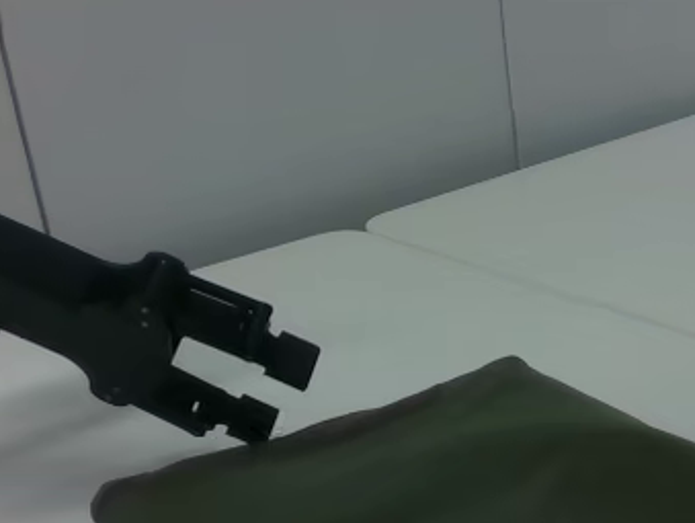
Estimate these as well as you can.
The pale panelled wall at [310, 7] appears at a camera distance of 91.5cm.
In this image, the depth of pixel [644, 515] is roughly 45.2cm.
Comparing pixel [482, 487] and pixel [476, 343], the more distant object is pixel [476, 343].
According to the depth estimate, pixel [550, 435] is 52.3cm from the camera.
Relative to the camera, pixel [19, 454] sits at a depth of 59.5cm.
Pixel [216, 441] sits 57.7cm from the camera.
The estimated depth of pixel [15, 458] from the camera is 59.3cm.
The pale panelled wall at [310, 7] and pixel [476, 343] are 36.6cm apart.
